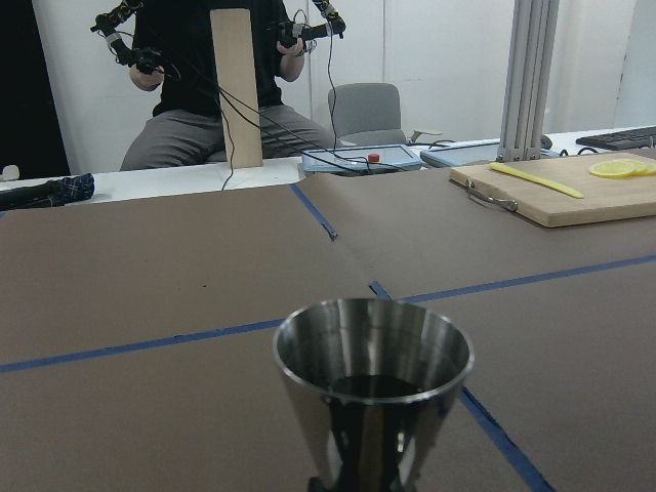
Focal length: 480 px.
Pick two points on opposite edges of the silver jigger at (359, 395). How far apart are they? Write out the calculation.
Physical span ≈ 5.1 cm
Opposite edges: (289, 395), (456, 395)
Apparent span = 456 − 289 = 167 px
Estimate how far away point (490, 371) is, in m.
0.31
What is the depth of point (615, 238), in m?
0.50
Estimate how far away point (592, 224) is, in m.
0.54
